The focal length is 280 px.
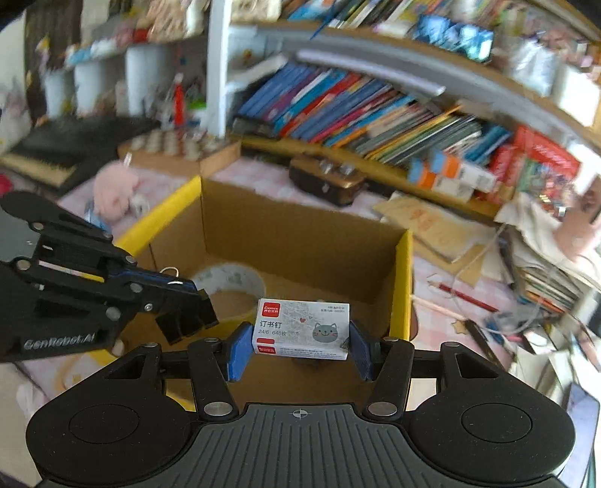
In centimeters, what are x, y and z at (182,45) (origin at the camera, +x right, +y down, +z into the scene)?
(-44.2, -79.1, 74.2)

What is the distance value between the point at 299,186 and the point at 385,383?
1.620ft

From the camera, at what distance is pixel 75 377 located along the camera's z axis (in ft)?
0.69

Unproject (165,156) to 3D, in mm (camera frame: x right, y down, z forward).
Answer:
(-286, -218, 512)

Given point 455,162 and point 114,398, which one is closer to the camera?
point 114,398

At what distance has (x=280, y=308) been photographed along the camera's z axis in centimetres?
14.9

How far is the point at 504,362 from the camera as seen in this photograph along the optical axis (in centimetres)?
28.0

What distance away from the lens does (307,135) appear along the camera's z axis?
628 mm

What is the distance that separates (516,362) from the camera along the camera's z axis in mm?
265

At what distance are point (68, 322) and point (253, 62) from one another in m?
0.82

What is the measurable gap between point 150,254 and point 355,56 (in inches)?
24.57

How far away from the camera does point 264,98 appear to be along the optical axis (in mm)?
603

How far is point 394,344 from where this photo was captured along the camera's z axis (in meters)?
0.09

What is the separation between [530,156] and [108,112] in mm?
1374

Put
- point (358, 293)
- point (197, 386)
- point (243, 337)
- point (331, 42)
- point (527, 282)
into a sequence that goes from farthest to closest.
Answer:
point (331, 42) → point (527, 282) → point (358, 293) → point (243, 337) → point (197, 386)

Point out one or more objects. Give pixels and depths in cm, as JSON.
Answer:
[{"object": "cardboard box", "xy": [300, 240], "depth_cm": 30.8}, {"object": "book", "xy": [338, 109], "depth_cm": 56.4}, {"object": "small staple box", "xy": [302, 329], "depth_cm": 14.0}]

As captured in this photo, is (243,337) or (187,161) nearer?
(243,337)

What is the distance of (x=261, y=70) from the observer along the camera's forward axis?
20.52 inches
